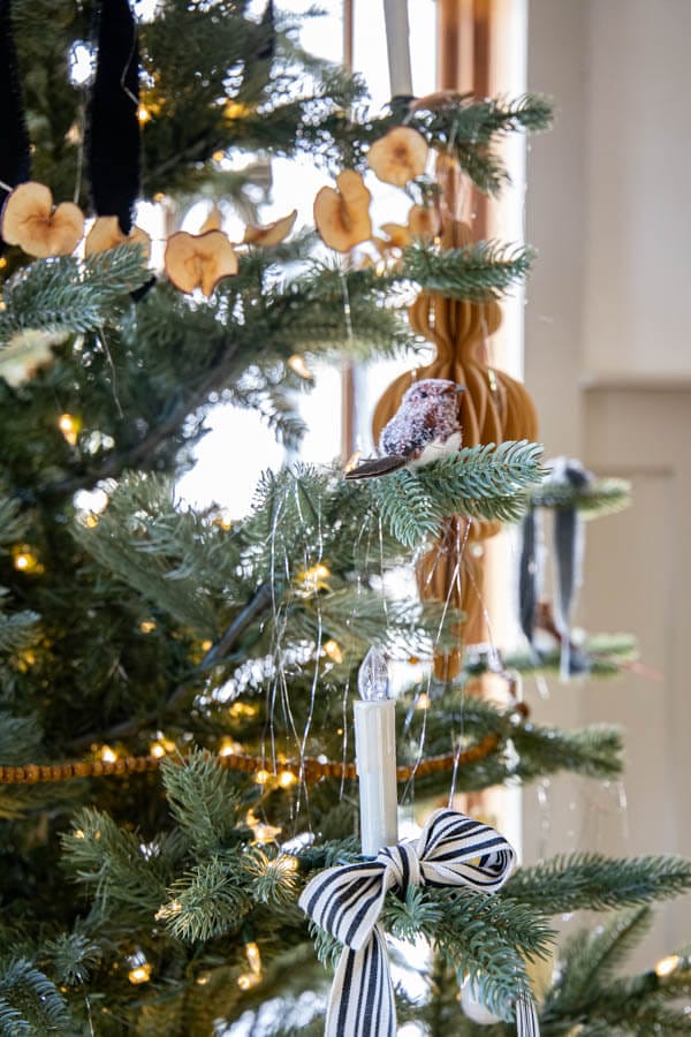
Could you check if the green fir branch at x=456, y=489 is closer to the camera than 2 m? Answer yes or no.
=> yes
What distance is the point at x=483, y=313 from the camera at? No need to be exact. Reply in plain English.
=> About 1.19 m.
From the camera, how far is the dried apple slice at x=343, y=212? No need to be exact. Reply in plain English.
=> I'd say 1.17 m.
